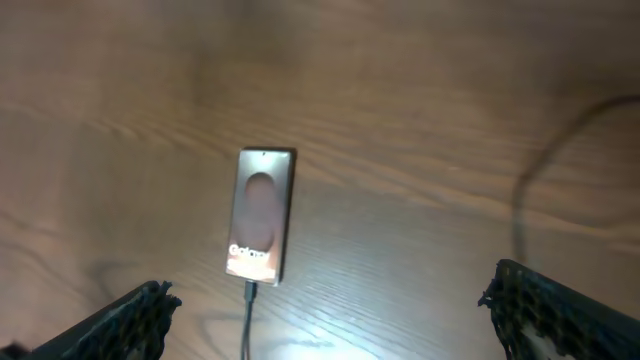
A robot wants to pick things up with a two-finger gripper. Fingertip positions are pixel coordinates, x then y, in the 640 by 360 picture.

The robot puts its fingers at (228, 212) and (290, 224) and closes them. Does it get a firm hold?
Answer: Yes

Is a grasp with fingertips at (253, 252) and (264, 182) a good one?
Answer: No

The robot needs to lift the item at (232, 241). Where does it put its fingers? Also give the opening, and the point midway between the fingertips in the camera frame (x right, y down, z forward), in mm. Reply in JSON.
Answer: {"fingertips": [[229, 205], [289, 226]], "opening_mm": 90, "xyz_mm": [-75, 48, 414]}

